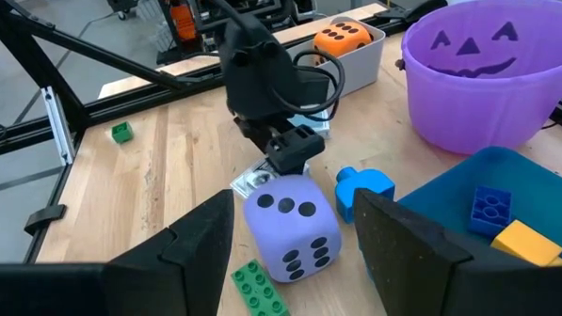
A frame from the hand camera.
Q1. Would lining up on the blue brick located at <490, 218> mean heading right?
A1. yep

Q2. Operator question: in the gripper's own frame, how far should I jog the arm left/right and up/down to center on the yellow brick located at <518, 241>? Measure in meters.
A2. 0.218 meters right; 0.117 meters down

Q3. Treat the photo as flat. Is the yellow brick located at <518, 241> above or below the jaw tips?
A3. below

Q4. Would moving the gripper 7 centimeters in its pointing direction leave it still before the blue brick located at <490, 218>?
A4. yep

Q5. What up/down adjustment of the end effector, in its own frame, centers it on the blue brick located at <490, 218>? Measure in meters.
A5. 0.114 meters down

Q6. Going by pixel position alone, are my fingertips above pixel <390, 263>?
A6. yep

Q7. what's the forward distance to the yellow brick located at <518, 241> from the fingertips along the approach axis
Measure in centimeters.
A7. 12.7 centimeters

